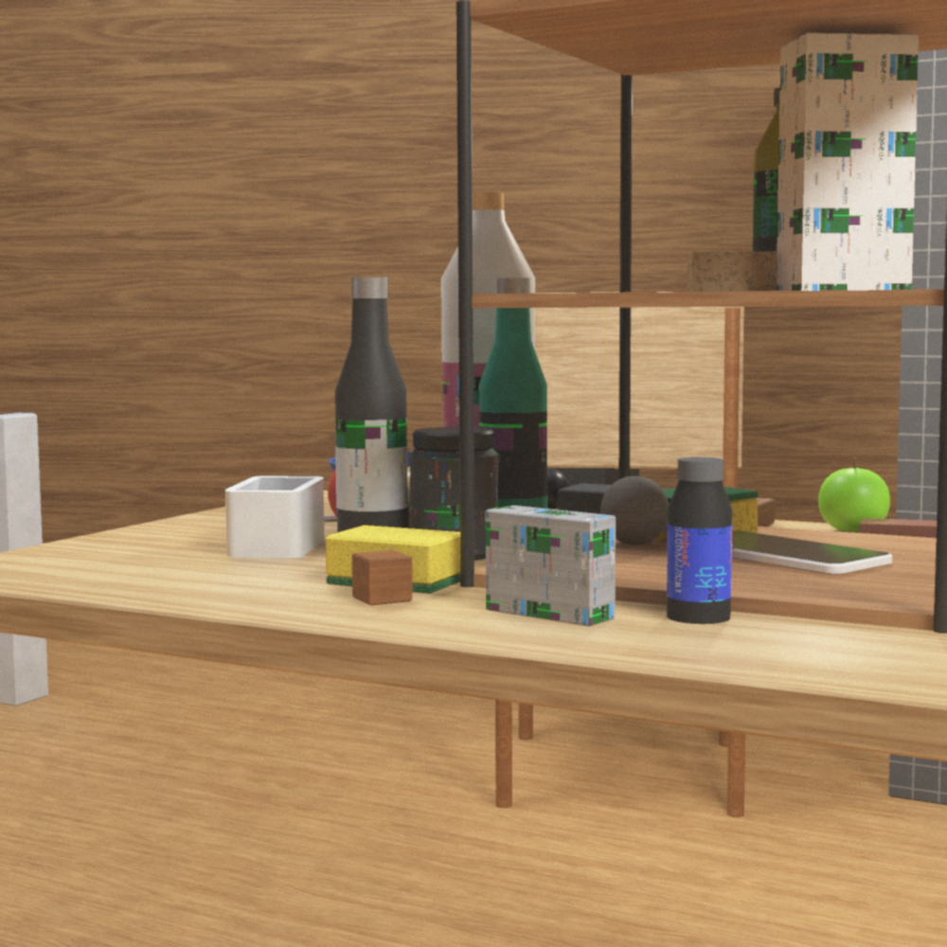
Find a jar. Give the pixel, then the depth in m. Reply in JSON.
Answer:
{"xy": [443, 481], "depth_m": 1.171}

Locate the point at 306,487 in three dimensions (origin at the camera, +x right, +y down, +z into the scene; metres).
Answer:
(-0.142, 0.012, 1.231)

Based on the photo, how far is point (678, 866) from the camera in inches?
84.71

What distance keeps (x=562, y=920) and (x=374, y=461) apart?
101.3 cm

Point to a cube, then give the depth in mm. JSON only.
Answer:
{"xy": [382, 577], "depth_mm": 1015}

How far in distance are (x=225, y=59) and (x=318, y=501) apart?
9.518 ft

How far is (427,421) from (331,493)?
260.9 centimetres

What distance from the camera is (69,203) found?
399.6 centimetres

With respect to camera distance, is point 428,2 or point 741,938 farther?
point 428,2

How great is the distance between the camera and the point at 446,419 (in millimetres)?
1360

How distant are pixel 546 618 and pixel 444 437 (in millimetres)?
251

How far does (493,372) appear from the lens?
1261 millimetres

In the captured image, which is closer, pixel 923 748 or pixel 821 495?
pixel 923 748

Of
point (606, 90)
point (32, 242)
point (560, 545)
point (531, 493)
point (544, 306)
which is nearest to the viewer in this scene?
point (560, 545)

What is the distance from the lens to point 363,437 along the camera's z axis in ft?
3.90

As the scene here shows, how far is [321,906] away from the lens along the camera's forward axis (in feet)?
6.62

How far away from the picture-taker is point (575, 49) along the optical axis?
117.1cm

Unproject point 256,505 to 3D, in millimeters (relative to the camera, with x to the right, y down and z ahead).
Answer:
(-180, 26, 1205)

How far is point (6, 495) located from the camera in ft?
9.78
